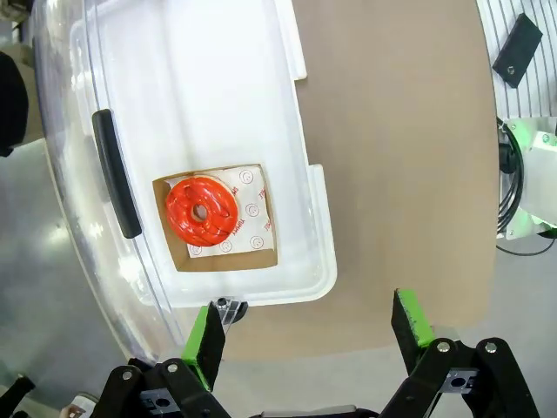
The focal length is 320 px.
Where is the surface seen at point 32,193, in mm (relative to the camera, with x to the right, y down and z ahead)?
(-1405, -113, 1421)

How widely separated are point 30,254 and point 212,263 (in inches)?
75.14

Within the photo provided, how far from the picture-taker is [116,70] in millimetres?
354

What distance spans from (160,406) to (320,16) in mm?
386

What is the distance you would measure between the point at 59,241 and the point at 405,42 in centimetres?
186.1

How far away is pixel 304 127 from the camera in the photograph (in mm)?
365

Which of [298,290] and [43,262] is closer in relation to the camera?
[298,290]

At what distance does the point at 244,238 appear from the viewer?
0.404 m

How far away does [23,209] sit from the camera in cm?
146.4

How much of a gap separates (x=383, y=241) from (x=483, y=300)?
0.718 feet

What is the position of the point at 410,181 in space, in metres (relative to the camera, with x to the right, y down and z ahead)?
(0.167, -0.040, 0.374)

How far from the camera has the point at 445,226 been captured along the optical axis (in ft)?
1.275

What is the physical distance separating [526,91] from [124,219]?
2.152 feet

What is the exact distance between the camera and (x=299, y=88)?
0.351 metres

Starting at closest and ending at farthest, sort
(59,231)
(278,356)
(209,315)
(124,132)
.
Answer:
(209,315)
(124,132)
(278,356)
(59,231)

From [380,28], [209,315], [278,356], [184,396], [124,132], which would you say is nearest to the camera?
[184,396]

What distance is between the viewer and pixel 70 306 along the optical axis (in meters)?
1.653

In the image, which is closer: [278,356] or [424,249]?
[424,249]

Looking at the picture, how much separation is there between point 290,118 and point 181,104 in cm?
13.6

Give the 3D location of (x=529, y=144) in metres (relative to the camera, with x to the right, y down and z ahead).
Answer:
(0.464, -0.128, 0.440)

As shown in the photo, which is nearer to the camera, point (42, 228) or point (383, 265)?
point (383, 265)

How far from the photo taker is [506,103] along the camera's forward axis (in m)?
0.443

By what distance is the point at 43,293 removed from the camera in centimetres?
166.8
